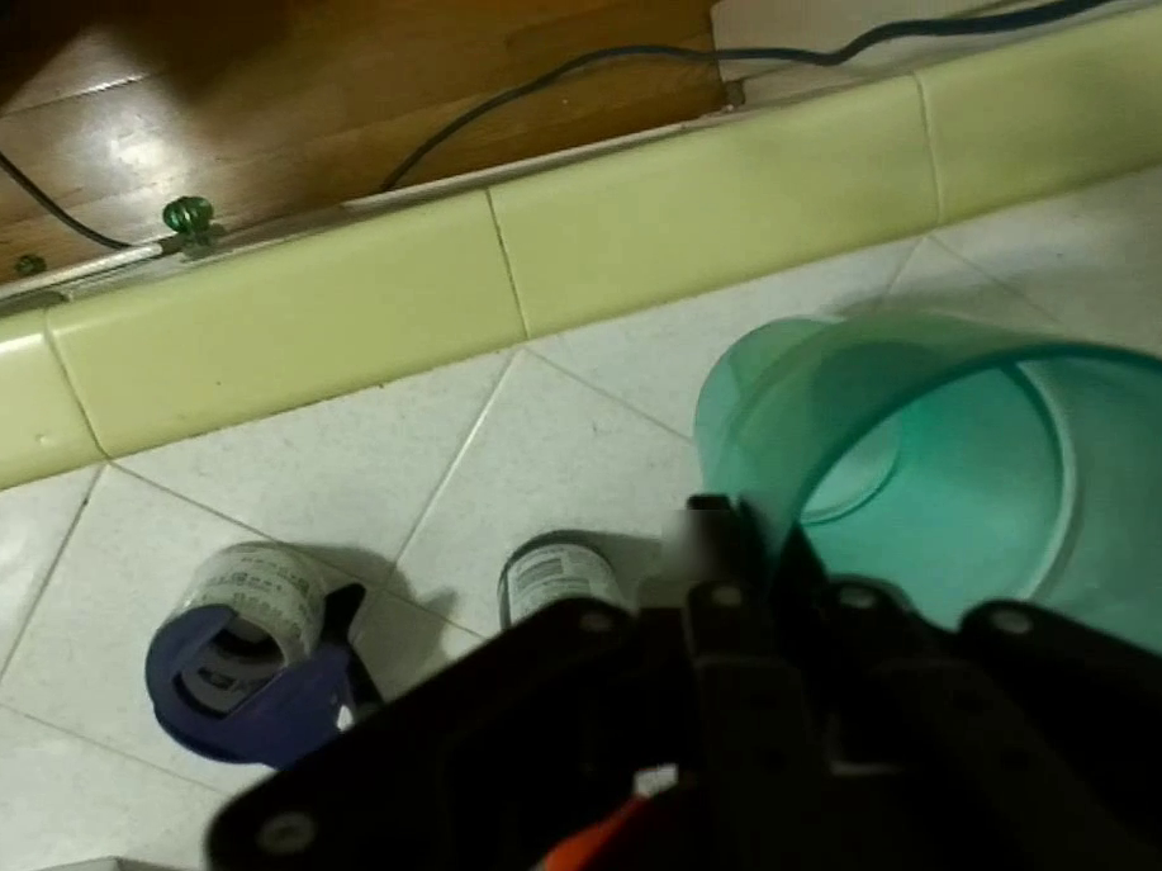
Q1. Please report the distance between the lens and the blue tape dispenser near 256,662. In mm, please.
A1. From the viewpoint of this photo, the blue tape dispenser near 256,662 is 315 millimetres away.

